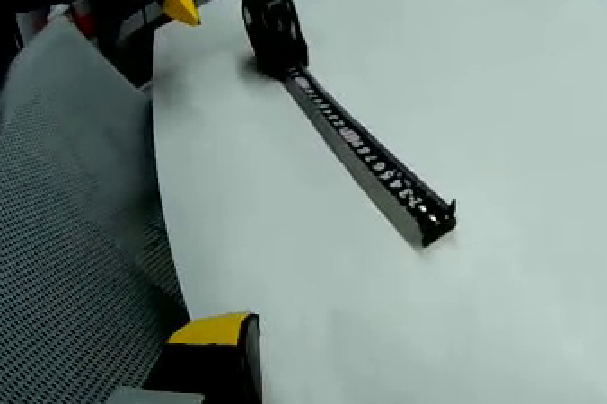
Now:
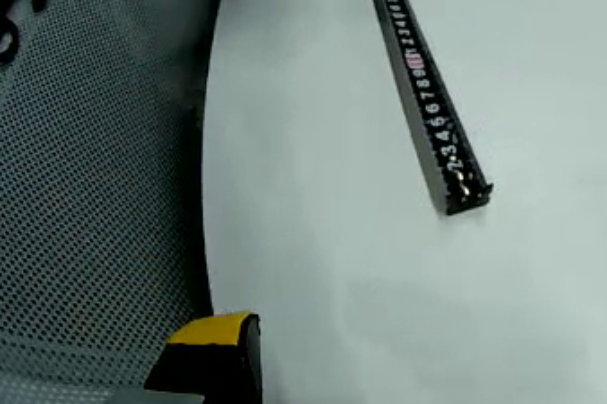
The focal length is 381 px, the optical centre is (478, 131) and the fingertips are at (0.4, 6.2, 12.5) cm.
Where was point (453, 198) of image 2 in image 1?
[425, 229]
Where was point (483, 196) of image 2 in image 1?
[450, 218]
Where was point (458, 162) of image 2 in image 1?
[418, 199]
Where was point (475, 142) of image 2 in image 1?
[424, 184]
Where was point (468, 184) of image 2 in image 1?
[433, 212]
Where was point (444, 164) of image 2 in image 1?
[406, 204]
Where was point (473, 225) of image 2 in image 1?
[448, 249]
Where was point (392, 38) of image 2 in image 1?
[323, 123]
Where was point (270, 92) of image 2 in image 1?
[220, 184]
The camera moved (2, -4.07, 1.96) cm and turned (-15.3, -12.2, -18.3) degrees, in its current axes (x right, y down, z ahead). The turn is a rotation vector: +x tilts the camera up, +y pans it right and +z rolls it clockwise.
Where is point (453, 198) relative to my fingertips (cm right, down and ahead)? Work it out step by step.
Same point in image 1: (425, 229)
Lens distortion: small
Corrected for the turn = (425, 229) rotated by (15.3, 12.2, 18.3) degrees = (495, 118)
Disparity in y = 118 − 198 = -80 px
Pixels from centre = 118 − 131 = -13 px
Depth = (focal length × move down − pixels from centre × move ahead) / disparity = (381 × (-4.07) − (-13) × 1.96) / (-80) = (-1550.67 − (-25.48)) / (-80) = -1525.19 / (-80) = 19.1 cm
Right of the camera = (x − centre x) × depth / focal length = (453 − 478) × 19.1 / 381 = -1.3 cm
Down from the camera = (y − centre y) × depth / focal length = (198 − 131) × 19.1 / 381 = 3.4 cm
From the fingertips = (right, down, depth) − fingertips = (-1.3, 3.4, 19.1) − (0.4, 6.2, 12.5) = (-1.7, -2.8, 6.6) cm
Between the fingers? no
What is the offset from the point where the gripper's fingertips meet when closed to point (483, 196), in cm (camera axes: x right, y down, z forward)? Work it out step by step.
Same point in image 1: (450, 218)
Lens distortion: small
Corrected for the turn = (450, 218) rotated by (15.3, 12.2, 18.3) degrees = (521, 116)
Disparity in y = 116 − 196 = -80 px
Pixels from centre = 116 − 131 = -15 px
Depth = (focal length × move down − pixels from centre × move ahead) / disparity = (381 × (-4.07) − (-15) × 1.96) / (-80) = (-1550.67 − (-29.4)) / (-80) = -1521.27 / (-80) = 19.0 cm
Right of the camera = (x − centre x) × depth / focal length = (483 − 478) × 19.0 / 381 = 0.2 cm
Down from the camera = (y − centre y) × depth / focal length = (196 − 131) × 19.0 / 381 = 3.2 cm
From the fingertips = (right, down, depth) − fingertips = (0.2, 3.2, 19.0) − (0.4, 6.2, 12.5) = (-0.2, -3.0, 6.5) cm
Between the fingers? no
